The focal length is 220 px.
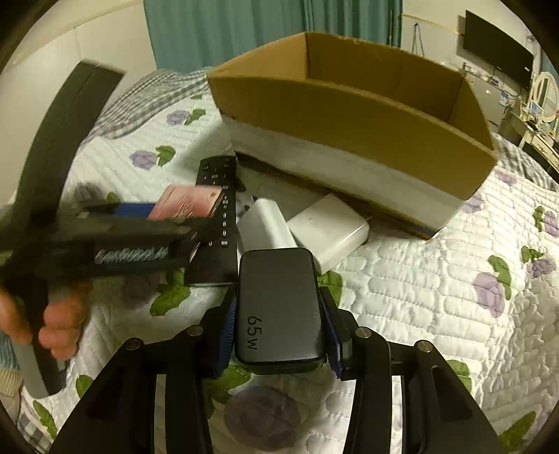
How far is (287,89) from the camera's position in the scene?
110 millimetres

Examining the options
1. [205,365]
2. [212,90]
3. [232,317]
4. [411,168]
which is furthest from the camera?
[212,90]

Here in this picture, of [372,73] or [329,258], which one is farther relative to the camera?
[372,73]

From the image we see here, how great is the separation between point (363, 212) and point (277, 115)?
0.104 meters

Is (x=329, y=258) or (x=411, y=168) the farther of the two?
(x=329, y=258)

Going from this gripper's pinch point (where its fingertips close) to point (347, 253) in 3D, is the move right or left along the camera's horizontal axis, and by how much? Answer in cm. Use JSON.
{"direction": "right", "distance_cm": 5.0}

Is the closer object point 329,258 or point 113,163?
point 329,258

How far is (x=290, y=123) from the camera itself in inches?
5.18

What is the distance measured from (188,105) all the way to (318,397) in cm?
41.4

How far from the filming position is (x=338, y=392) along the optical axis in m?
0.102

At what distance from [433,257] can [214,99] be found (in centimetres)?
22.1

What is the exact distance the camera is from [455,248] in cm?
14.0

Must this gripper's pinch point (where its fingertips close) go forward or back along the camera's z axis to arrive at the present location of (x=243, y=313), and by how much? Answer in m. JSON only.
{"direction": "back", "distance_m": 0.037}

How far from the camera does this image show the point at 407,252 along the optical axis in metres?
0.150

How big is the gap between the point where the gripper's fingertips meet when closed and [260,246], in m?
0.038

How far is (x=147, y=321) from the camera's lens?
13.1 centimetres

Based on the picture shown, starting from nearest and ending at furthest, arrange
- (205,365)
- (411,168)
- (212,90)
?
(205,365) → (411,168) → (212,90)

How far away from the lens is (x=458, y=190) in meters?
0.097

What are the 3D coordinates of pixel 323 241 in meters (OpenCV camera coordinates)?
(0.032, 0.005, 0.153)

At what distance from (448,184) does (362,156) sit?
0.194 ft

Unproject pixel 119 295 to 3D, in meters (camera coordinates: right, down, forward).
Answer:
(-0.134, 0.052, 0.139)

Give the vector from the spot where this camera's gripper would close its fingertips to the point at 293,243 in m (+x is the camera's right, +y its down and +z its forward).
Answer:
(0.009, -0.030, 0.019)

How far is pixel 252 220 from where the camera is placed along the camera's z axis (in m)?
0.163

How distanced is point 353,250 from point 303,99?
114 mm

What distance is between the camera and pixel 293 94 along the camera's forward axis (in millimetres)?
111

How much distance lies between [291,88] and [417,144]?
8.0 cm

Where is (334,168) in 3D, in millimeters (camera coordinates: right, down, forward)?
(40, -47, 146)
